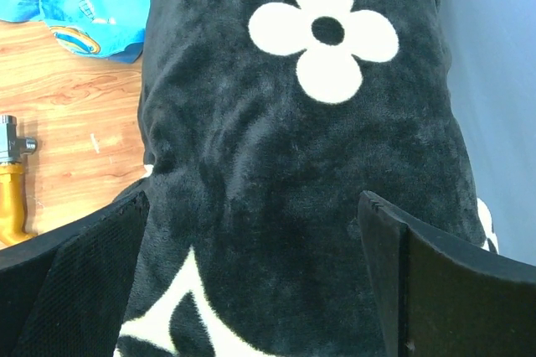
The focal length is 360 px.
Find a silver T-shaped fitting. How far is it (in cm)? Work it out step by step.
Pixel: (16, 147)
Edge pixels: (15, 163), (16, 119)
Size in the image = √((16 − 15)² + (163 − 119)²) = 44 px
Real size ≈ 5.1 cm
Distance from the camera = focal length × real size ÷ size in the image = 360 × 5.1 ÷ 44 = 41.7 cm
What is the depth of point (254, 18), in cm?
26.5
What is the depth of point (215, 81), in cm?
26.4
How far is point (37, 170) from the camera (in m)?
0.42
